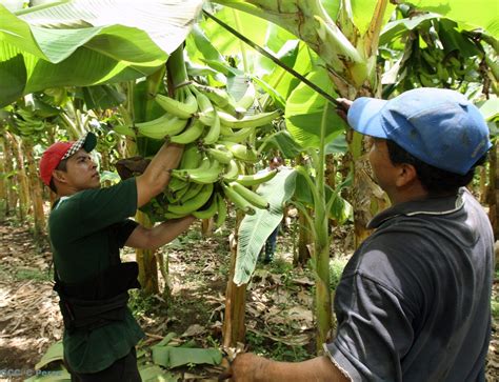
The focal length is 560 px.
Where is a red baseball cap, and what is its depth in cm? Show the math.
Position in the image: (63, 154)
Opposite edges: (40, 169), (94, 134)
Apparent size = √((94 − 40)² + (169 − 134)²) = 64 px
True size ≈ 24.1 cm
Depth = focal length × true size ÷ apparent size = 560 × 24.1 ÷ 64 = 210.9 cm
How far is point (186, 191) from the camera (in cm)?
171.4
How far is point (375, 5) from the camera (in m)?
1.823
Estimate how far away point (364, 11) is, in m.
1.843
